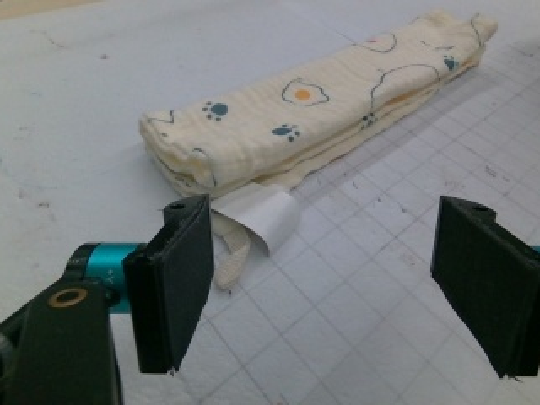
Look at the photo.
please estimate depth for the spot at pixel (448, 287)
Tell me briefly. -> The depth is 3.8 inches.
Is the spot at pixel (245, 242) or the spot at pixel (316, 162) the nearer one? Tell me briefly. -> Looks like the spot at pixel (245, 242).
Could you estimate how far the spot at pixel (368, 218) is from the camera? Tell me briefly. -> 7.7 inches, roughly.
the camera and the spot at pixel (100, 59) less than 5.3 inches apart? Answer yes or no. -> no
Compare the depth of the spot at pixel (247, 43) and the spot at pixel (174, 252); which is closer to the camera? Tell me briefly. -> I'd say the spot at pixel (174, 252).
